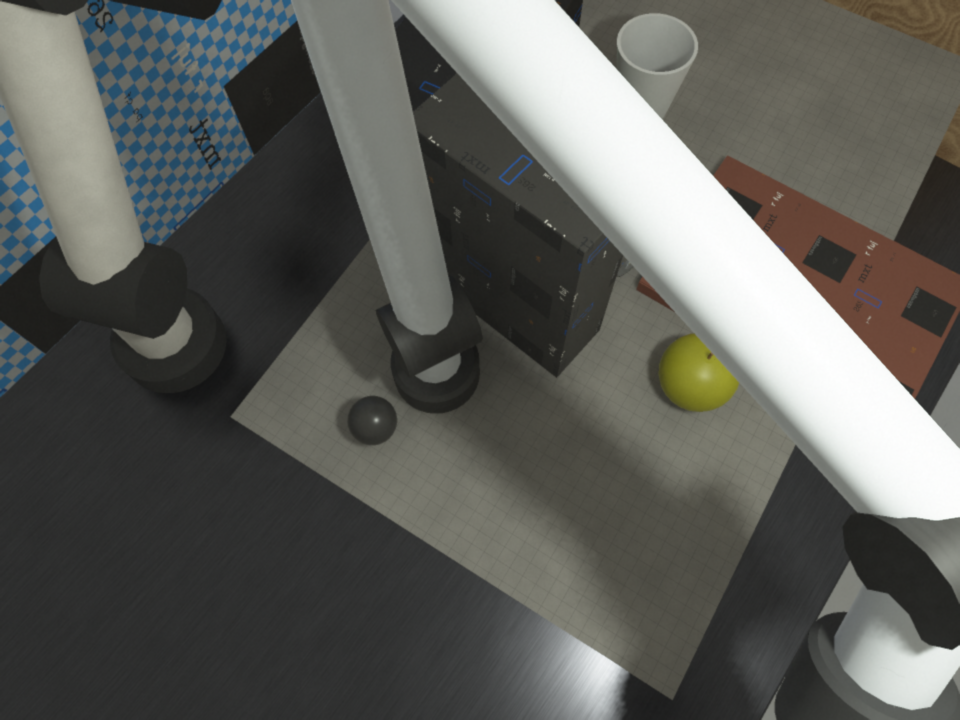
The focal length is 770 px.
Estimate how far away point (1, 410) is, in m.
0.642
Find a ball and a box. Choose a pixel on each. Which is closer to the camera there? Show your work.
Ball: pixel (372, 420), depth ≈ 59.4 cm
Box: pixel (512, 231), depth ≈ 50.4 cm
Depths: 50.4 < 59.4
Closer to the camera: box
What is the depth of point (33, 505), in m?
0.611
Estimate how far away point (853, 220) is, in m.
0.687
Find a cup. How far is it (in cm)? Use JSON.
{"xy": [656, 54], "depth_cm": 73.1}
